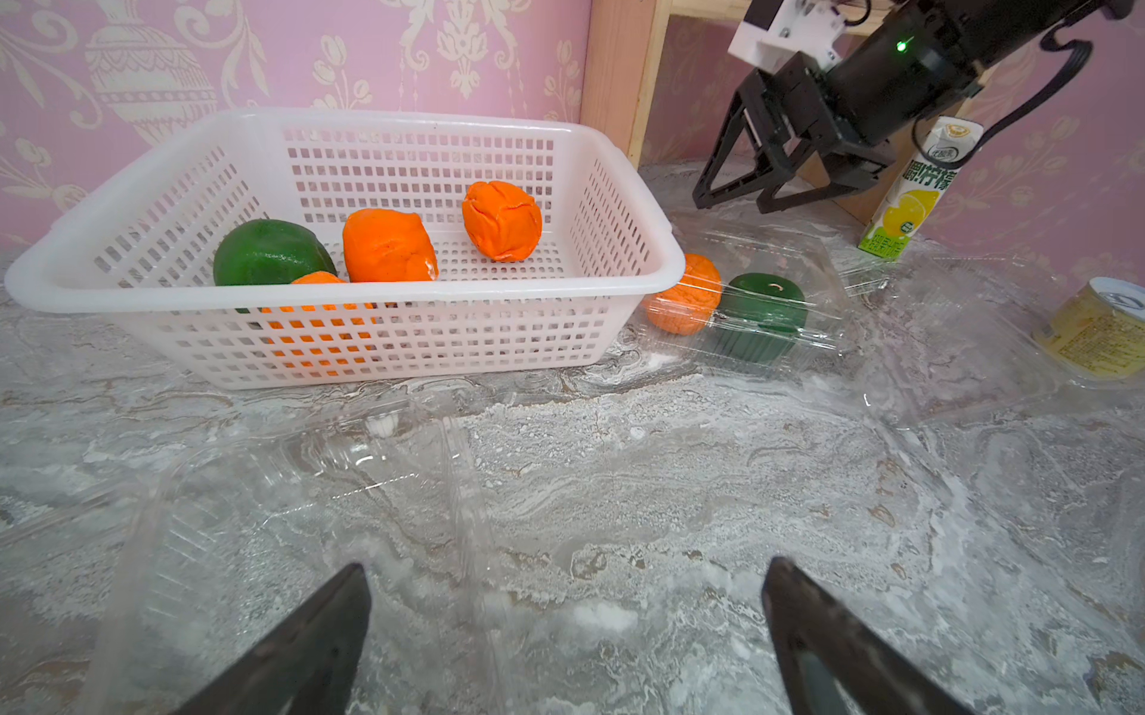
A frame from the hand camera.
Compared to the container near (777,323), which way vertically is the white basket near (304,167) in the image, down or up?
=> Up
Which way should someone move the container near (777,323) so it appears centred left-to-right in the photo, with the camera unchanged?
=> Left
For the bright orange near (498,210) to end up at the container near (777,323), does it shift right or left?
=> Right
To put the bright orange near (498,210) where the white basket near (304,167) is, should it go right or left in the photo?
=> Left
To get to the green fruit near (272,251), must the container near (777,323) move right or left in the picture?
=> Left
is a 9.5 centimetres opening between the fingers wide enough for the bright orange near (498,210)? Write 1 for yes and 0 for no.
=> 1
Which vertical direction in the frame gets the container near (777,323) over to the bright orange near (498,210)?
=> Up
